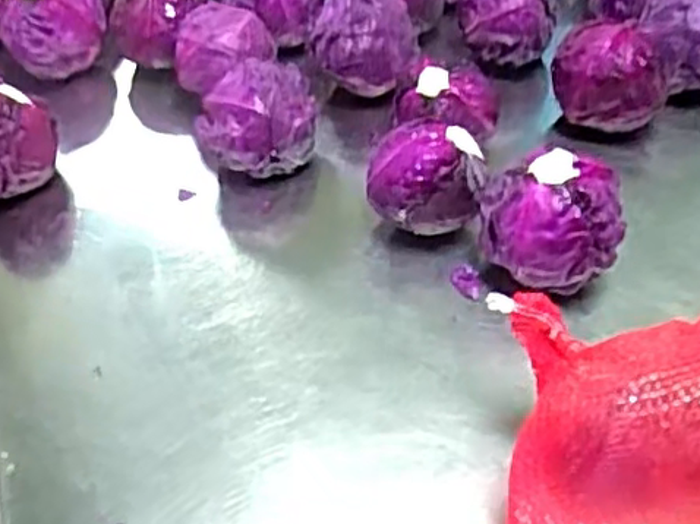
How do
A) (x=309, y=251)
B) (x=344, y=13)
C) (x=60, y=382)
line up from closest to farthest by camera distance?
(x=60, y=382)
(x=309, y=251)
(x=344, y=13)

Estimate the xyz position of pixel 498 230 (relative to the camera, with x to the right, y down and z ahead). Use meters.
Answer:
(0.114, -0.024, 0.668)

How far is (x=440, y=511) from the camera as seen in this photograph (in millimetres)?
579

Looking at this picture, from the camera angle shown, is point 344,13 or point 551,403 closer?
point 551,403

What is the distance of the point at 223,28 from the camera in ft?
2.765

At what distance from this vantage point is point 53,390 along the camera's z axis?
2.173 ft

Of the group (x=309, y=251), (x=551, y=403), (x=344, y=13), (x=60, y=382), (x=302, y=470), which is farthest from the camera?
(x=344, y=13)

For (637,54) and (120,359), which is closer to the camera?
(120,359)

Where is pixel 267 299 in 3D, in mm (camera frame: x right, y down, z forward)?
(-69, 31, 707)

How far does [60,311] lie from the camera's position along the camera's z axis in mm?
726

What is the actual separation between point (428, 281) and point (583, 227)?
0.141 m

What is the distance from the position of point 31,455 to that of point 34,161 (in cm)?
29.8

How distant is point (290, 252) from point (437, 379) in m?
0.195

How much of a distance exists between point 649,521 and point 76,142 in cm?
65.9

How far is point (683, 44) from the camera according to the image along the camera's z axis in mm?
851

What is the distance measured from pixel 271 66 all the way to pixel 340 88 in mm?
125

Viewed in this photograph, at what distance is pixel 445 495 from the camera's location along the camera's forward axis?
585 mm

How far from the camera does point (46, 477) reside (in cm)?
59.1

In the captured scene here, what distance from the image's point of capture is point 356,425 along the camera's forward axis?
2.034 feet

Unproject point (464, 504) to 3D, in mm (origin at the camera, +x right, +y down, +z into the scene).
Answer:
(77, 163, 580)

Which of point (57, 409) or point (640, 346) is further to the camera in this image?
point (57, 409)

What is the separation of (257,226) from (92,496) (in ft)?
0.996

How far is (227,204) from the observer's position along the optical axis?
0.800m
